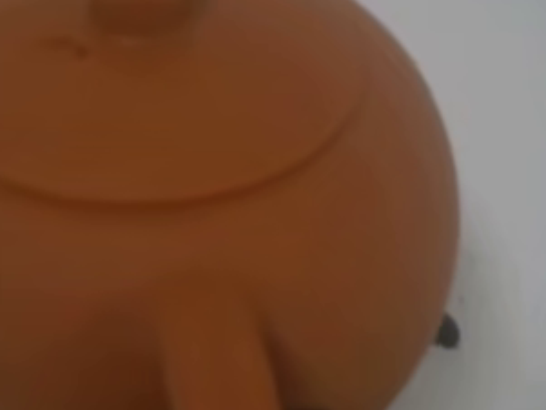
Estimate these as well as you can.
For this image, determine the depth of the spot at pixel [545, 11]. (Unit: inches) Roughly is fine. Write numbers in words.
Twelve inches.
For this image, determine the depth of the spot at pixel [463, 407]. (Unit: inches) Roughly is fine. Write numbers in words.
Nine inches.
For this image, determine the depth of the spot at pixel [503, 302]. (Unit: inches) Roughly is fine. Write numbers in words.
Nine inches.
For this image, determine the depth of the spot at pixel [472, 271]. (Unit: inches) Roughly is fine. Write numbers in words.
Ten inches.
